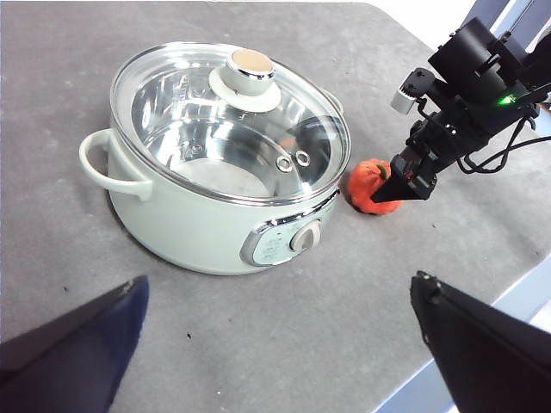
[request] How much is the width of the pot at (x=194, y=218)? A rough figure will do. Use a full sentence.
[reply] The breadth of the pot at (x=194, y=218) is about 23 centimetres.
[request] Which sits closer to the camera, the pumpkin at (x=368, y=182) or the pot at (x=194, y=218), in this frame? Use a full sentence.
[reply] Of the pumpkin at (x=368, y=182) and the pot at (x=194, y=218), the shallower in depth is the pot.
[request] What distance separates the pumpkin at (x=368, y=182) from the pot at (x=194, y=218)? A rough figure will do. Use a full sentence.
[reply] Taking depth into account, the pumpkin at (x=368, y=182) and the pot at (x=194, y=218) are 27 centimetres apart.
